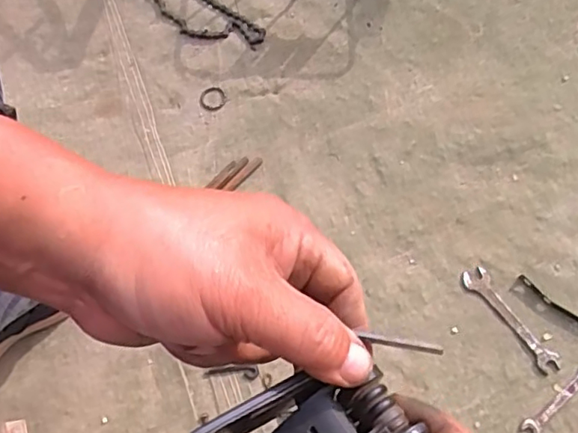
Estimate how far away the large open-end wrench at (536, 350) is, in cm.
71.0
